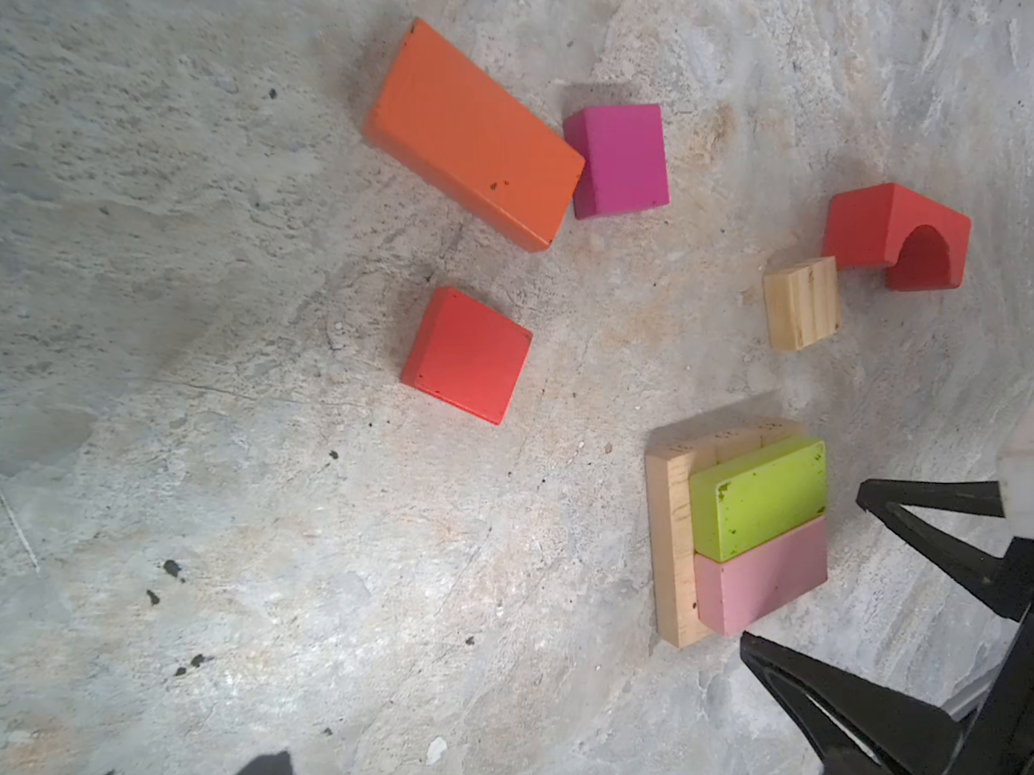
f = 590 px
Prompt: Which side edge of the image is the red arch not nearer to than the magenta cube at (620, 160), right or left?
Response: Left.

Prompt: If the red arch and the red cube at (469, 356) swapped places, would the red arch end up farther left in the picture?
Response: Yes.

Prompt: After rotating the image 180 degrees, would the small tan block at (803, 302) be shown higher than the magenta cube at (620, 160)?
Response: Yes.

Prompt: Would pushing the small tan block at (803, 302) to the right, as seen from the camera, move it toward the magenta cube at (620, 160)?
Response: No.

Prompt: Moving sideways, through which edge could the small tan block at (803, 302) leave the frame only after the longer trip: right or left?
Response: Left.

Prompt: Which fits the blank to make this true, farther from or closer to: 'the red arch is ___ the camera than the orange brick at (473, 133)'?
Response: Farther from.

